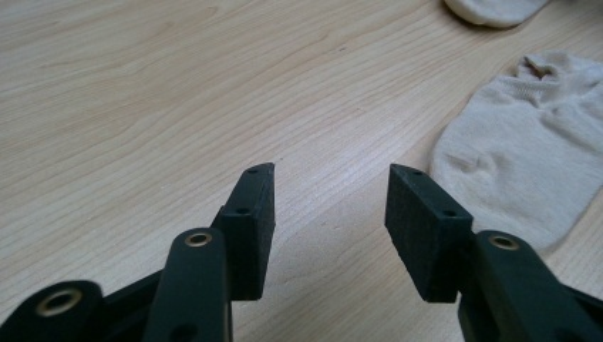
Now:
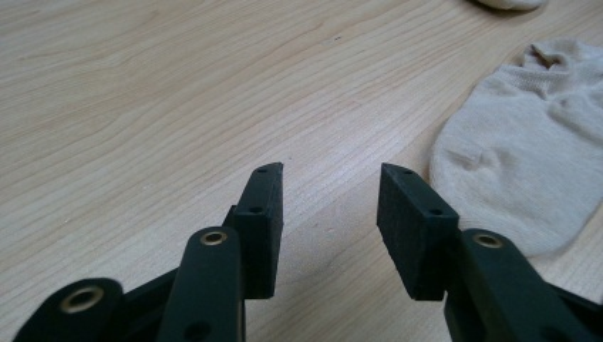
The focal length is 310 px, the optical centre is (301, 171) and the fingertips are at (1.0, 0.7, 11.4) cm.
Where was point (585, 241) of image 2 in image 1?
[575, 239]
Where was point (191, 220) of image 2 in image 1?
[206, 218]
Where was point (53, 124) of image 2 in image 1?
[74, 128]
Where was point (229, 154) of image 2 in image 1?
[242, 157]
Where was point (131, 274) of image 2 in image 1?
[150, 268]
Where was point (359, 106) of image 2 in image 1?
[363, 113]
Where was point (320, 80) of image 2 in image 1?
[326, 88]
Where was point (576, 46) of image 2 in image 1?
[567, 58]
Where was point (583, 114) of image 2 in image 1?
[573, 122]
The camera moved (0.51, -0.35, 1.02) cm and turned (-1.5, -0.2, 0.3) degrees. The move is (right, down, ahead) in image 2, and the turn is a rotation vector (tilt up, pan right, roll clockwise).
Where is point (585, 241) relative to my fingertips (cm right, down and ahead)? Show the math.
In image 1: (575, 239)
Lens distortion: small
Without the rotation = (575, 239) rotated by (1.5, 0.2, -0.3) degrees = (576, 229)
Parallax in y = 229 − 241 = -12 px
Pixels from centre = 229 − 171 = 58 px
Depth = (focal length × move down − pixels from centre × move ahead) ÷ parallax = (310 × (-0.35) − 58 × 1.02) ÷ (-12) = (-108.5 − 59.16) ÷ (-12) = -167.66 ÷ (-12) = 14.0 cm
Right of the camera ≈ 13.0 cm
Down from the camera ≈ 3.2 cm
From the fingertips = (right, down, depth) − fingertips = (13.0, 3.2, 14.0) − (1.0, 0.7, 11.4) = (12.0, 2.5, 2.6) cm
Between the fingers? no
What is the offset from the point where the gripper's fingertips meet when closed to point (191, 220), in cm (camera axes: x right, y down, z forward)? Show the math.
In image 1: (206, 218)
Lens distortion: small
Without the rotation = (206, 218) rotated by (1.5, 0.2, -0.3) degrees = (208, 210)
Parallax in x = 208 − 191 = 17 px
Pixels from centre = 208 − 301 = -93 px
Depth = (focal length × move right − pixels from centre × move ahead) ÷ parallax = (310 × 0.51 − (-93) × 1.02) ÷ 17 = (158.1 − (-94.86)) ÷ 17 = 252.96 ÷ 17 = 14.9 cm
Right of the camera = (x − centre x) × depth ÷ focal length = (191 − 301) × 14.9 ÷ 310 = -5.3 cm
Down from the camera = (y − centre y) × depth ÷ focal length = (220 − 171) × 14.9 ÷ 310 = 2.4 cm
From the fingertips = (right, down, depth) − fingertips = (-5.3, 2.4, 14.9) − (1.0, 0.7, 11.4) = (-6.3, 1.7, 3.5) cm
Between the fingers? no
